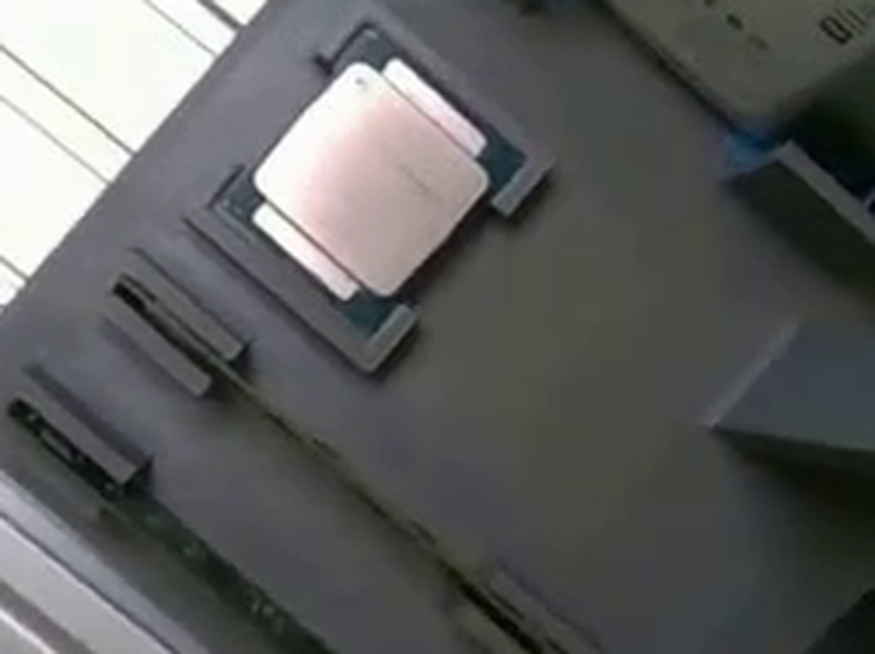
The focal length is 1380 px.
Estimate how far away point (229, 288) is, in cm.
32.4
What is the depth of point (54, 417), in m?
0.305
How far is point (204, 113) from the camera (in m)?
0.324
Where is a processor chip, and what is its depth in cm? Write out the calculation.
Pixel: (372, 180)
Edge pixels: (297, 262), (442, 101)
Size in the image = √((442 - 297)² + (262 - 101)²) = 217 px
Physical size ≈ 4.9 cm
Depth = focal length × physical size / size in the image = 1380 × 4.9 / 217 = 31.2 cm
